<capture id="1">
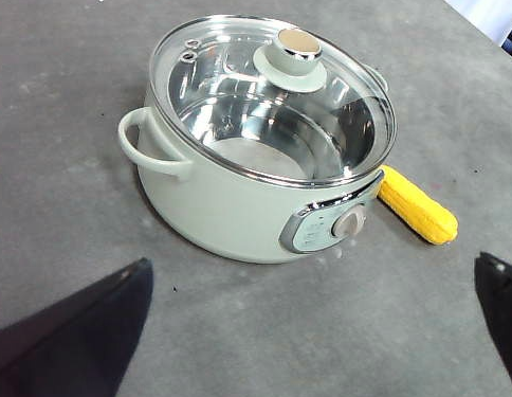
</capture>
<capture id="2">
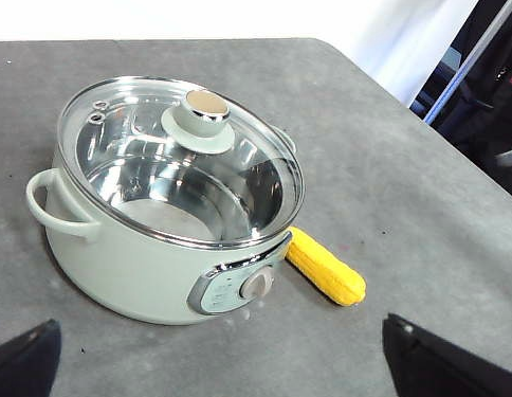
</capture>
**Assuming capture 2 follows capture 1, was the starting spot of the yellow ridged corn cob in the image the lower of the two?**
no

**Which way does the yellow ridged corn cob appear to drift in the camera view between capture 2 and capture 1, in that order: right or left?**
right

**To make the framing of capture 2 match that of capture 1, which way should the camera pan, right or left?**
left

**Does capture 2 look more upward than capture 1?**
yes

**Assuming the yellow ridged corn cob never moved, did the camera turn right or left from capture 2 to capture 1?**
left

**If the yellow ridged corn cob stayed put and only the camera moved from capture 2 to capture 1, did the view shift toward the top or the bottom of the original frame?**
the bottom

